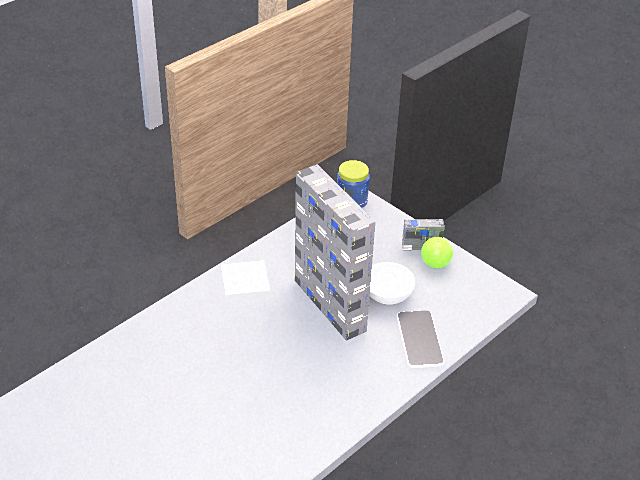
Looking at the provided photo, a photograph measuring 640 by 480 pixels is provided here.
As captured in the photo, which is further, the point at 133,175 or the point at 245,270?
the point at 133,175

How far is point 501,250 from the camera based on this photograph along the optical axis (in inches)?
144.84

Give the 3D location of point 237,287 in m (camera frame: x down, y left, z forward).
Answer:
(0.105, 0.183, 2.246)

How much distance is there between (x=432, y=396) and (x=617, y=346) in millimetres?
667

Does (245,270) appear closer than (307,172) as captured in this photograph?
No

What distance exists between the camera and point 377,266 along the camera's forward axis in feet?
7.388

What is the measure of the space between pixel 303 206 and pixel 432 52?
279.8 centimetres

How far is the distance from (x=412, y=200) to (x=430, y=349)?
1.476 metres

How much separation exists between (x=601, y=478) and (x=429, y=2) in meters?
2.863

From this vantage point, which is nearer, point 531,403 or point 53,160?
point 531,403

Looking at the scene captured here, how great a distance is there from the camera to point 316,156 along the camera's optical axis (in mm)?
4006

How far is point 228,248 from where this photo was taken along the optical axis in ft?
11.974

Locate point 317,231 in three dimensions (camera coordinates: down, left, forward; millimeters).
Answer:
(-17, 5, 2075)

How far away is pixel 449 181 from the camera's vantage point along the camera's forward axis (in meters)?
3.669

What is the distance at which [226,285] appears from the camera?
88.56 inches

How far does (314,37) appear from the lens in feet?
11.926

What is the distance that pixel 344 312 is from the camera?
6.870 ft
